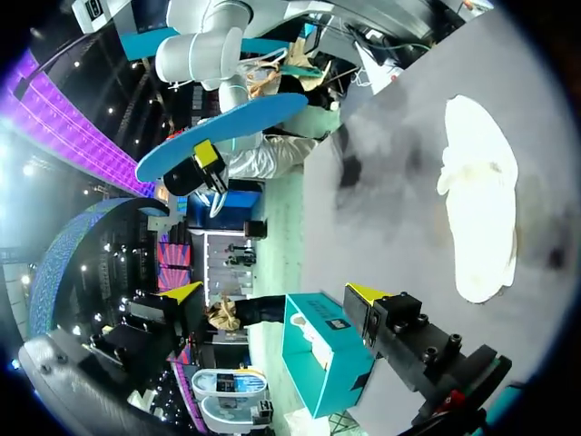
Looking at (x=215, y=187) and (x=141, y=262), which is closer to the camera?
(x=215, y=187)

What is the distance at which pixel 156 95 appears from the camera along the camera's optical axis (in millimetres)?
4198

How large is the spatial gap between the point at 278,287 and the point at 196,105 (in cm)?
552.4

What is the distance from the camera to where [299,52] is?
61.65 inches

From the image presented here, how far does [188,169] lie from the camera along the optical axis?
0.29 metres

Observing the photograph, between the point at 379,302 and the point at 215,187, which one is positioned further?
the point at 215,187

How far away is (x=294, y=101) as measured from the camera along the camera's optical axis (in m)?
0.22

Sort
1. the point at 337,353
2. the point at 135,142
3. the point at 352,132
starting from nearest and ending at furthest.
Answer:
the point at 337,353 < the point at 352,132 < the point at 135,142

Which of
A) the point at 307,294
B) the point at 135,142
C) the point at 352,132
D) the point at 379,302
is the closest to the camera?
the point at 379,302

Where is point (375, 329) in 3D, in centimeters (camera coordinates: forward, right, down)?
(6.7, 4.0, 4.9)

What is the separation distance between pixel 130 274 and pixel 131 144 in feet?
12.19

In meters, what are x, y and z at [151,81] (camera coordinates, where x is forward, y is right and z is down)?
(3.699, -4.089, -4.199)

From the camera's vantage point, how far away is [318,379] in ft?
1.63

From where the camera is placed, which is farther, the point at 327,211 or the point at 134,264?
the point at 134,264

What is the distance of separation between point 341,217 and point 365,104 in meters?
0.37

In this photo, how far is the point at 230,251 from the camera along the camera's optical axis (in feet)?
20.17

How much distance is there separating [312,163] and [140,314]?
34.19 inches

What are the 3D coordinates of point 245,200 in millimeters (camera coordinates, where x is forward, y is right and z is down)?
(5934, -1197, -539)

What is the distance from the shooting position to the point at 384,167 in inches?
16.10

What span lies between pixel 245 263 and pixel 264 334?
2.33 meters

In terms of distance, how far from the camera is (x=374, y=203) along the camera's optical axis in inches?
17.56

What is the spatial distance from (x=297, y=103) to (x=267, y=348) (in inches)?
222.32

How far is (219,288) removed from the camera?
608.1cm
